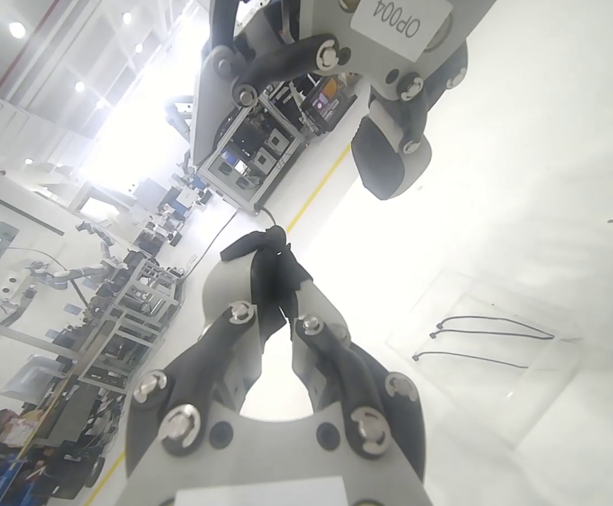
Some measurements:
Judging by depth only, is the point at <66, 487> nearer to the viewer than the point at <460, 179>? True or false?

false

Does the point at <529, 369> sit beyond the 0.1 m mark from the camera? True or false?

true

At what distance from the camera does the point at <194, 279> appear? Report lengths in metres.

In this image, the depth of the point at <194, 279> is roughly 3.707 m.

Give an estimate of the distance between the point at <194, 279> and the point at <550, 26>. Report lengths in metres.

The vector from the point at <194, 279> to the point at <550, 26> has a length of 3.985 m.

